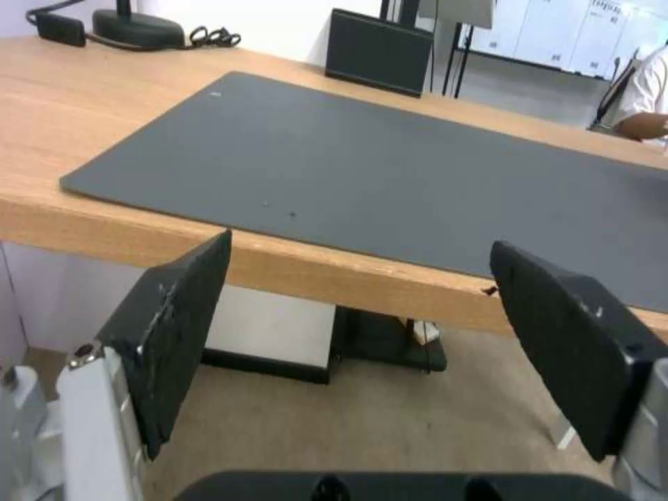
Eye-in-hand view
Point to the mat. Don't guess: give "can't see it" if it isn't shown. (390, 159)
